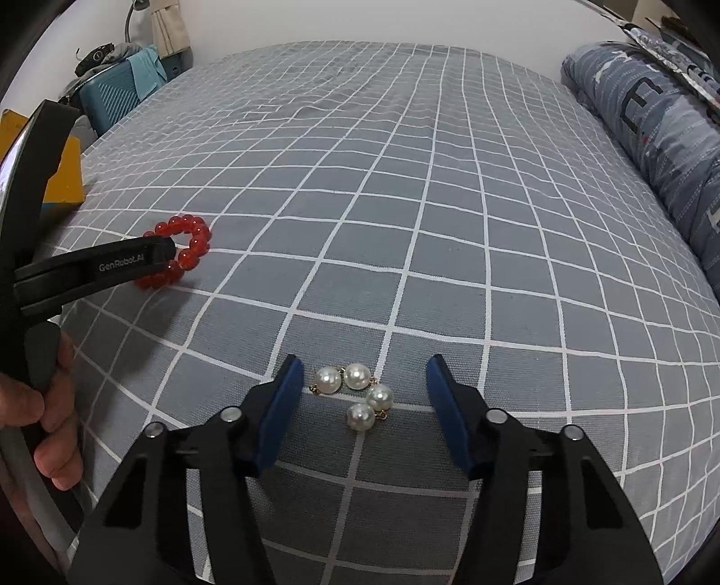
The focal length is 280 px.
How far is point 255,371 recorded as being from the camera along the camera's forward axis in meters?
0.116

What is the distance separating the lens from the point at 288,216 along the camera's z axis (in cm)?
18.5

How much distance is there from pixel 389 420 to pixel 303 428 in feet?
0.117

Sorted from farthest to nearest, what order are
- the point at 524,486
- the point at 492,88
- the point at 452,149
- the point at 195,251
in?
the point at 492,88 → the point at 452,149 → the point at 195,251 → the point at 524,486

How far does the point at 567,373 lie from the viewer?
0.114 meters

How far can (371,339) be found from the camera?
0.419 ft

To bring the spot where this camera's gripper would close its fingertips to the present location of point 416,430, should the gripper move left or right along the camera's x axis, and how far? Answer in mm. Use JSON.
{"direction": "right", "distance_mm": 19}

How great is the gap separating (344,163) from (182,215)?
0.152 metres

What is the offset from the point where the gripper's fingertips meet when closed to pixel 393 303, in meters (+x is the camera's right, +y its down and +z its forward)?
(0.012, -0.031, 0.011)

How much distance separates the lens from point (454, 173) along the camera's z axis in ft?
0.766

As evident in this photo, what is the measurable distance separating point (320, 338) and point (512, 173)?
25.9cm

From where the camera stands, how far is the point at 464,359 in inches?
4.79

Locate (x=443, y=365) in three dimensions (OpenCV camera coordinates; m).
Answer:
(0.030, 0.028, 0.103)

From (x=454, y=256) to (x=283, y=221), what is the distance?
0.115 metres

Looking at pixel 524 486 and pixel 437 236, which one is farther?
pixel 437 236

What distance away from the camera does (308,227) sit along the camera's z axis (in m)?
0.177

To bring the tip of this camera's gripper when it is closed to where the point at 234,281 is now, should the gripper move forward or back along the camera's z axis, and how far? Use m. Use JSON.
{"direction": "forward", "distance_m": 0.019}

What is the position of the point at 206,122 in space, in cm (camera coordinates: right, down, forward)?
(-27.7, -29.4, 35.2)

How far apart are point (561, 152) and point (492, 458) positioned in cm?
45.1

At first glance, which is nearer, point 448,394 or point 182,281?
point 448,394

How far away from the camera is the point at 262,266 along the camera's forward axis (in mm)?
155

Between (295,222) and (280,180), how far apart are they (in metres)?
0.067

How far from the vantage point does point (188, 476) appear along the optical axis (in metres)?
0.081

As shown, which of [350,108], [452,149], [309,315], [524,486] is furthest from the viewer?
[350,108]

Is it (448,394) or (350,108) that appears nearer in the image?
(448,394)

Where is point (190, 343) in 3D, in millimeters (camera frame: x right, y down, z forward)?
(-92, 26, 122)

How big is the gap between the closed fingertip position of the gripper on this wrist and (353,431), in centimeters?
3.4
